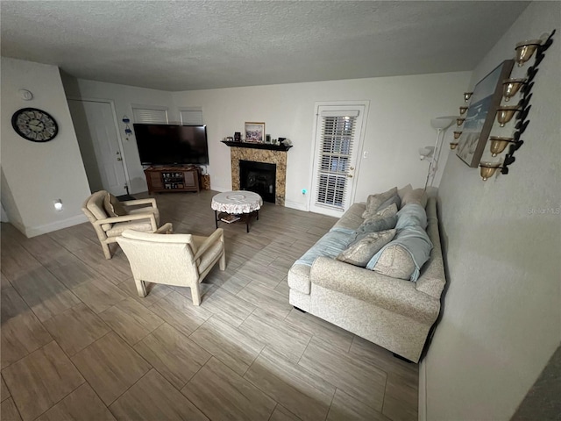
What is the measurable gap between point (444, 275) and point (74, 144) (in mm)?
5131

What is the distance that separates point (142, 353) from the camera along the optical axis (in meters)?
1.63

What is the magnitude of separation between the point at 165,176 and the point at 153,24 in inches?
156

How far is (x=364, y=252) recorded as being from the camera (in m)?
1.66

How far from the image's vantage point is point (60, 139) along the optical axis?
3322mm

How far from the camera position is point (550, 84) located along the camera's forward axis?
897 mm

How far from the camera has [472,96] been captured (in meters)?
2.21

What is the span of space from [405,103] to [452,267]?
108 inches

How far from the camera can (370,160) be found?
3.66 m

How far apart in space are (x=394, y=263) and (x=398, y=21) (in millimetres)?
1813

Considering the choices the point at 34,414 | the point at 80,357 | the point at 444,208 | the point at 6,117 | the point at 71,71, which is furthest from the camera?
the point at 71,71

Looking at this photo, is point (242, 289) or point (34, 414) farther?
point (242, 289)

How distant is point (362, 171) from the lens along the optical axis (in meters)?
3.77

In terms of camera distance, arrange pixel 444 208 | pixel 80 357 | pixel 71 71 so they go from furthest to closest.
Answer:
pixel 71 71
pixel 444 208
pixel 80 357

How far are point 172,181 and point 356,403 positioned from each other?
5.43m

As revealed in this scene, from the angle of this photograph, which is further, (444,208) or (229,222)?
(229,222)

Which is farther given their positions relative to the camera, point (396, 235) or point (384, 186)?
point (384, 186)

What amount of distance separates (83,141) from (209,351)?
5.00 meters

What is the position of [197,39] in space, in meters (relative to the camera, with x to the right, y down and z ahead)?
(-0.81, -1.67, 2.07)

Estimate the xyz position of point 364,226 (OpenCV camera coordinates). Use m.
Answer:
(0.85, 0.16, 2.15)

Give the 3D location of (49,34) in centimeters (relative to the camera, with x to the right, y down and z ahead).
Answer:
(-220, -167, 202)

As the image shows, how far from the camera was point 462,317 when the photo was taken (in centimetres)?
111

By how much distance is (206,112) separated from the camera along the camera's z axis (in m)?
5.21
